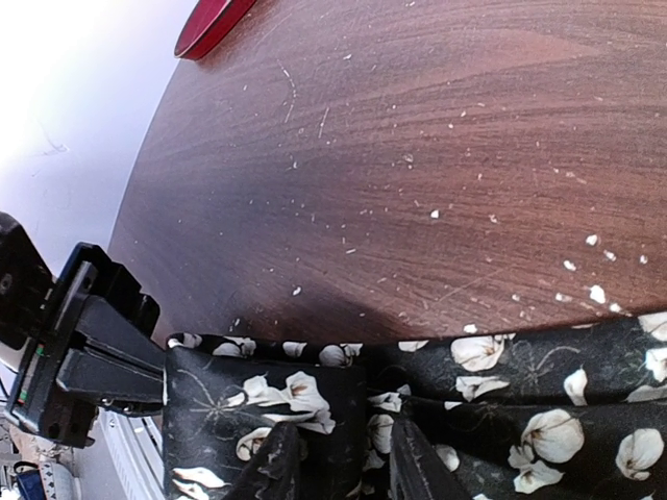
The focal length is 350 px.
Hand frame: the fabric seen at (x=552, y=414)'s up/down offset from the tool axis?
1.9cm up
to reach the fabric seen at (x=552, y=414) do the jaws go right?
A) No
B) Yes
B)
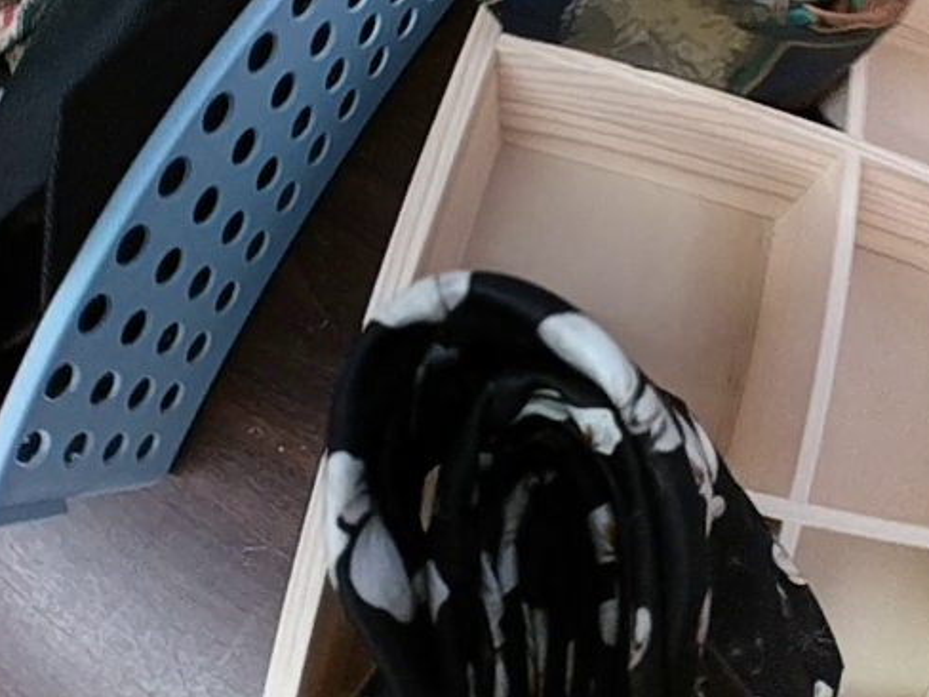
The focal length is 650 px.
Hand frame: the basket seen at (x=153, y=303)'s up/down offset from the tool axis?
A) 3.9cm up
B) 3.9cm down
A)
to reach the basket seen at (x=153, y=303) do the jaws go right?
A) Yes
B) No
B)
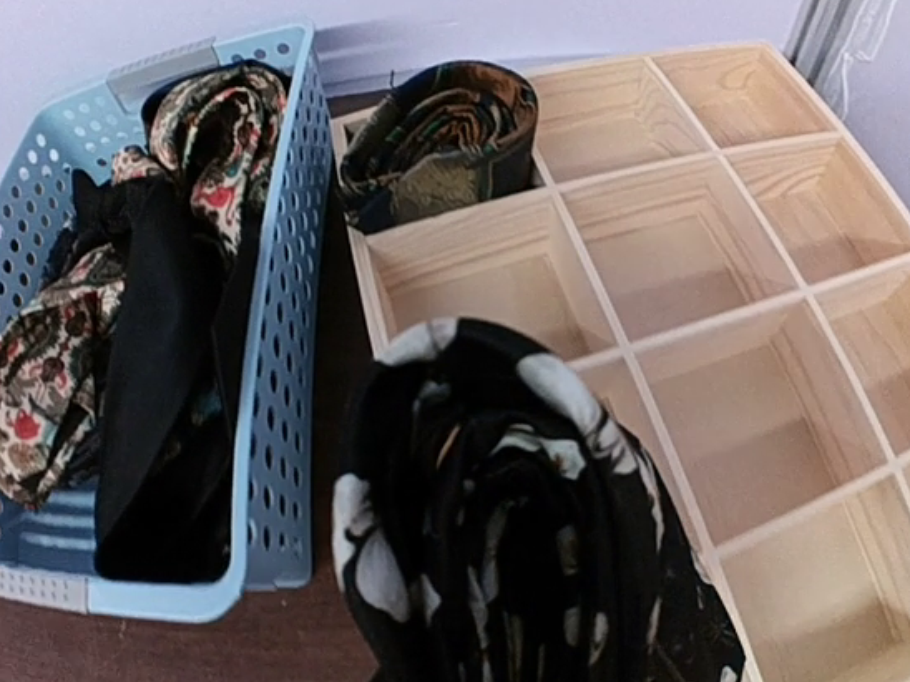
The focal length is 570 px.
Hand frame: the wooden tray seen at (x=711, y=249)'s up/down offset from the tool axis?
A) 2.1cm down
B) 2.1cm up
B)
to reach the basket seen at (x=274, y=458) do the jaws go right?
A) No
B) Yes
A)
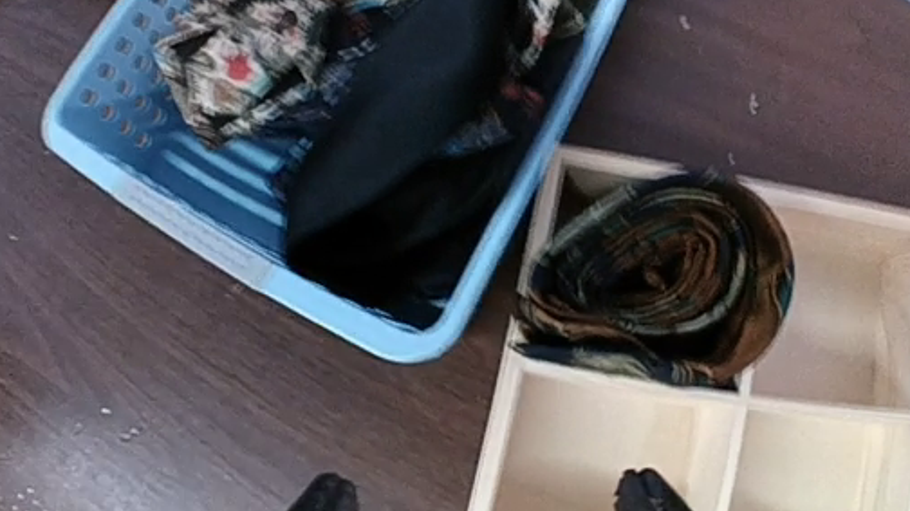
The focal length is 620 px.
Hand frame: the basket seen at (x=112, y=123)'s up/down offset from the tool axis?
0.5cm up
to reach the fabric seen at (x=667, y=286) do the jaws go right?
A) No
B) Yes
B)
